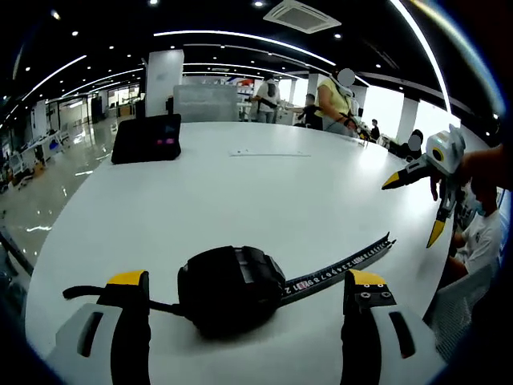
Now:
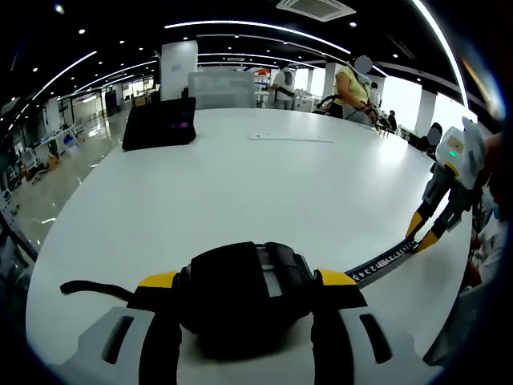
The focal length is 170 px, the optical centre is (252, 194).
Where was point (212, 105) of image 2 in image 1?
[196, 117]
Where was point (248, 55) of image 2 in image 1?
[232, 66]
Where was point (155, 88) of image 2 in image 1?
[140, 97]
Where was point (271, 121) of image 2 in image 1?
[253, 135]
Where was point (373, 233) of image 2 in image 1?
[348, 238]
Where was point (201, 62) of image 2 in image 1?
[186, 72]
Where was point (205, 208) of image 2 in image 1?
[193, 221]
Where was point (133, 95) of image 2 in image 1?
[118, 103]
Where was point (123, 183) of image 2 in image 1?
[115, 196]
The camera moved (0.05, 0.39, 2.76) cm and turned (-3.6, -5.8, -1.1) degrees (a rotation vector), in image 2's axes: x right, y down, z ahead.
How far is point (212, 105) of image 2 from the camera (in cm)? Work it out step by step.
Same point in image 1: (196, 117)
Lens distortion: too large to triangulate
Depth by eye ≈ 99.8 cm
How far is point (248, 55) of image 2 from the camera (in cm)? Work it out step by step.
Same point in image 1: (232, 66)
Lens distortion: too large to triangulate
Depth by eye ≈ 495.4 cm
